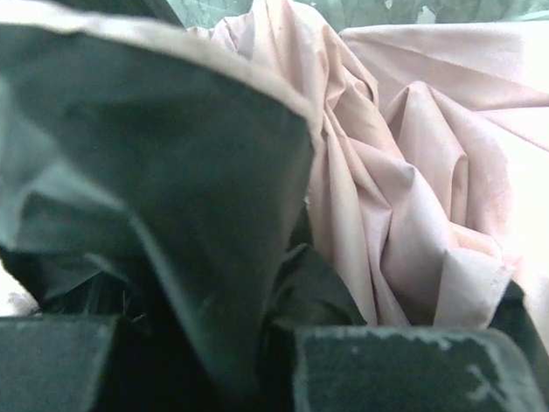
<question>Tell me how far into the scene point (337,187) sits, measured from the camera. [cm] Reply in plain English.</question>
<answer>Point (337,187) sits 10.9 cm from the camera.</answer>
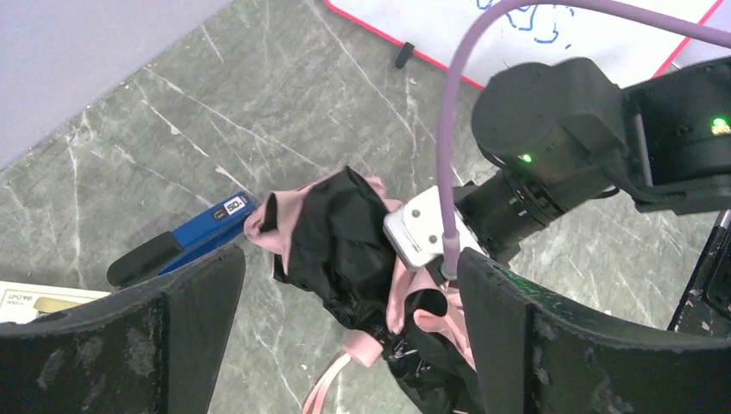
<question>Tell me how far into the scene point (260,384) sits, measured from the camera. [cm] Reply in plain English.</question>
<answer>Point (260,384) sits 37.4 cm from the camera.</answer>
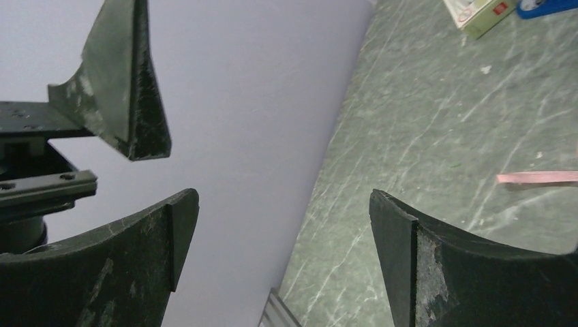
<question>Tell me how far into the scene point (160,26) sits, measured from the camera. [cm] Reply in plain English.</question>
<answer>Point (160,26) sits 52.4 cm from the camera.</answer>
